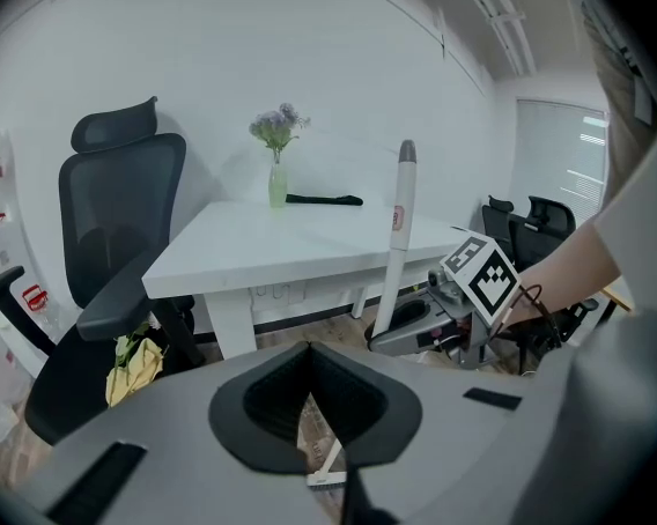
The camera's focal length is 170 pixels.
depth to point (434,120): 90.0 cm
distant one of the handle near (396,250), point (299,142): point (299,142)
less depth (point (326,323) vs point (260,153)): point (260,153)
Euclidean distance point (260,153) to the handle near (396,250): 66.2 cm
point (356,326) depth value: 123.3 cm
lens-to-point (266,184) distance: 64.2 cm
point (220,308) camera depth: 17.3 cm
